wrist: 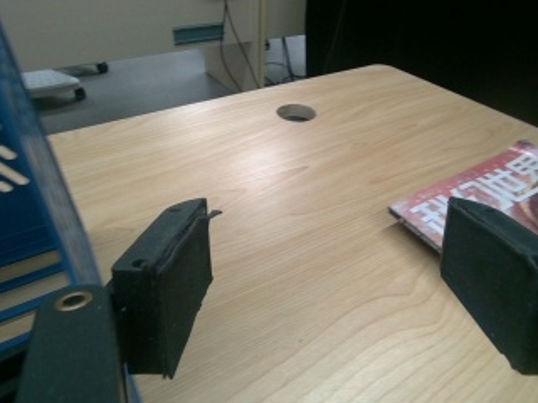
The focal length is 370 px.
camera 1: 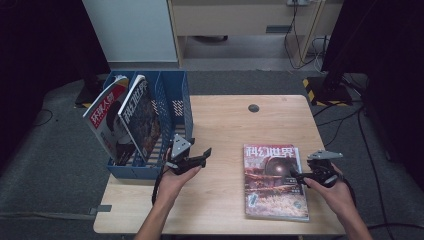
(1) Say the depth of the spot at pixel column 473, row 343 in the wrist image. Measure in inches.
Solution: 9 in.
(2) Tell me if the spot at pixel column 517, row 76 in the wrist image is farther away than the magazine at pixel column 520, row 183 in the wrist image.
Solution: Yes.
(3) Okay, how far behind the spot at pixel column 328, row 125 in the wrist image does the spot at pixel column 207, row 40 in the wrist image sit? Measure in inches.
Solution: 41 in.
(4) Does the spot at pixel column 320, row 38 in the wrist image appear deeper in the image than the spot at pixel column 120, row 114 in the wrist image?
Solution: No.
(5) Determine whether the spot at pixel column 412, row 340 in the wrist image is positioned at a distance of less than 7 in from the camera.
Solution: No.
